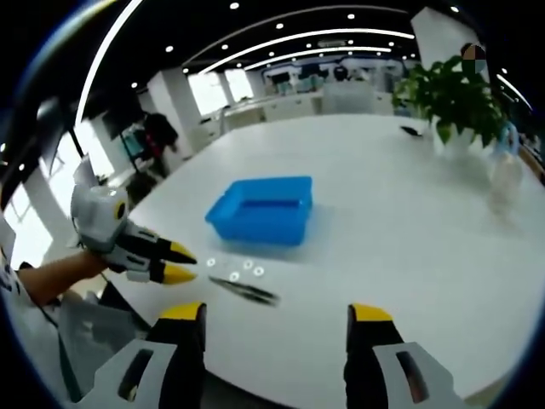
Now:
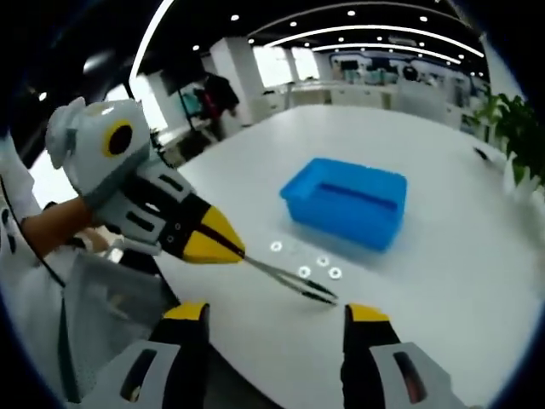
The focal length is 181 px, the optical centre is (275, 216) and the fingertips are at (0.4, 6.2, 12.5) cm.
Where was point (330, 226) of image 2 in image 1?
[249, 235]
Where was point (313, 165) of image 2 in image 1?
[234, 188]
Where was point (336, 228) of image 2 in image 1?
[254, 236]
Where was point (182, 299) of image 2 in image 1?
[150, 322]
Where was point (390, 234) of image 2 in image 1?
[302, 228]
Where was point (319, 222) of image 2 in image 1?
[241, 234]
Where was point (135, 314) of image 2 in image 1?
[116, 343]
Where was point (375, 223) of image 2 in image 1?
[284, 223]
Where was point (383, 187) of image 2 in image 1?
[290, 190]
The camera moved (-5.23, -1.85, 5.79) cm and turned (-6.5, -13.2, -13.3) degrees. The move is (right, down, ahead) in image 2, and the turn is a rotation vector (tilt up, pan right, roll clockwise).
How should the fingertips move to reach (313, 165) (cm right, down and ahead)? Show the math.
Same point in image 1: (234, 188)
Lens distortion: too large to triangulate
Depth ≈ 30.9 cm
Right of the camera ≈ 6.9 cm
Down from the camera ≈ -9.1 cm
Offset = (right, down, depth) − fingertips = (6.9, -9.1, 30.9) − (0.4, 6.2, 12.5) = (6.5, -15.3, 18.4) cm
Between the fingers? no
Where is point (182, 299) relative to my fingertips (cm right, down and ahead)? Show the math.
Same point in image 1: (150, 322)
Lens distortion: too large to triangulate
Depth ≈ 22.0 cm
Right of the camera ≈ -13.6 cm
Down from the camera ≈ 12.1 cm
Offset = (right, down, depth) − fingertips = (-13.6, 12.1, 22.0) − (0.4, 6.2, 12.5) = (-14.0, 5.9, 9.5) cm
Between the fingers? no
